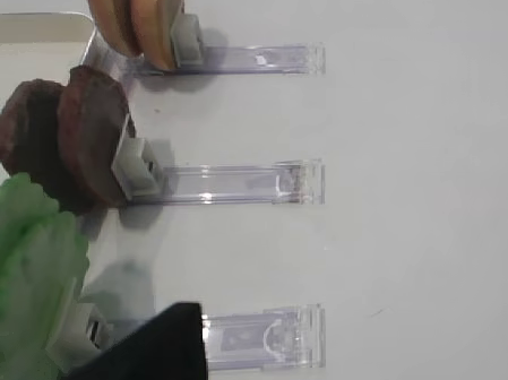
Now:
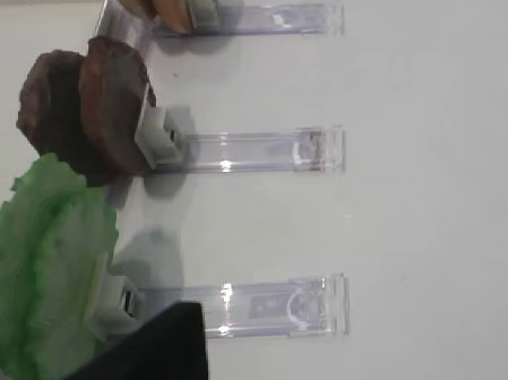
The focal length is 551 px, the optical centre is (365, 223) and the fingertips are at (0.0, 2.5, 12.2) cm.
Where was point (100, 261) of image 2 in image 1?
[67, 287]
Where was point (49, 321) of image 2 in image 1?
[10, 343]
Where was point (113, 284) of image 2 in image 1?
[80, 311]
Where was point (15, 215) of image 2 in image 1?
out of view
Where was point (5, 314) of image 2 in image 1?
out of view
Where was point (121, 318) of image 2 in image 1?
[86, 348]
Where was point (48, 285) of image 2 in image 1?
[11, 305]
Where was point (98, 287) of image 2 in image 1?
[64, 314]
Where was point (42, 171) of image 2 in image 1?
[13, 190]
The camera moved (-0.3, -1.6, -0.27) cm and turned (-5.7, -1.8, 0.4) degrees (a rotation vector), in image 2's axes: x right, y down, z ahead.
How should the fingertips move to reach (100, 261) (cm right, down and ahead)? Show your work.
Match in image 1: (67, 287)
Lens distortion: small
Corrected for the turn = (67, 287) rotated by (5.7, 1.8, -0.4) degrees = (91, 233)
Disparity in y = 233 - 261 = -28 px
Pixels from centre = 233 - 223 = 10 px
Depth = (focal length × move down - pixels from centre × move ahead) / disparity = (551 × (-1.6) - 10 × (-0.27)) / (-28) = (-881.6 - (-2.7)) / (-28) = -878.9 / (-28) = 31.4 cm
Right of the camera = (x - centre x) × depth / focal length = (100 - 365) × 31.4 / 551 = -15.1 cm
Down from the camera = (y - centre y) × depth / focal length = (261 - 223) × 31.4 / 551 = 2.2 cm
Offset = (right, down, depth) - fingertips = (-15.1, 2.2, 31.4) - (0.0, 2.5, 12.2) = (-15.1, -0.3, 19.2) cm
Between the fingers? no
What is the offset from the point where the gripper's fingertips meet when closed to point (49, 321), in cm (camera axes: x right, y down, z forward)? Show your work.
Match in image 1: (10, 343)
Lens distortion: small
Corrected for the turn = (10, 343) rotated by (5.7, 1.8, -0.4) degrees = (40, 287)
Disparity in y = 287 - 321 = -34 px
Pixels from centre = 287 - 223 = 64 px
Depth = (focal length × move down - pixels from centre × move ahead) / disparity = (551 × (-1.6) - 64 × (-0.27)) / (-34) = (-881.6 - (-17.28)) / (-34) = -864.32 / (-34) = 25.4 cm
Right of the camera ≈ -14.4 cm
Down from the camera ≈ 4.5 cm
Offset = (right, down, depth) - fingertips = (-14.4, 4.5, 25.4) - (0.0, 2.5, 12.2) = (-14.4, 2.0, 13.2) cm
Between the fingers? no
